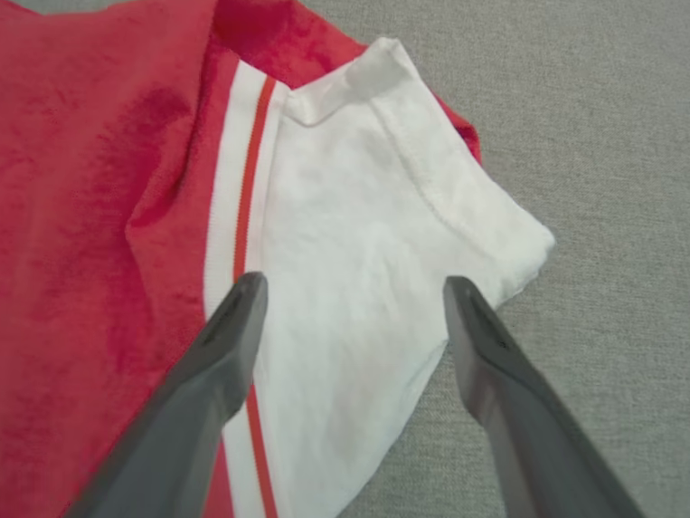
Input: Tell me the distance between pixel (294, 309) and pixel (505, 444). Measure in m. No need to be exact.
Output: About 0.08 meters, straight-line.
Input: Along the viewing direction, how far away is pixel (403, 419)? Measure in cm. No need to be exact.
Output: Approximately 14 centimeters.
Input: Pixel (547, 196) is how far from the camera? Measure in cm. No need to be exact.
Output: Approximately 19 centimeters.
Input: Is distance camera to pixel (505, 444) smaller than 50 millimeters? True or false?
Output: False.
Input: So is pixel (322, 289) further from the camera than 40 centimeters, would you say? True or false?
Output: False.
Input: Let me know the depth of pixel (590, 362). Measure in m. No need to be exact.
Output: It's roughly 0.16 meters from the lens.
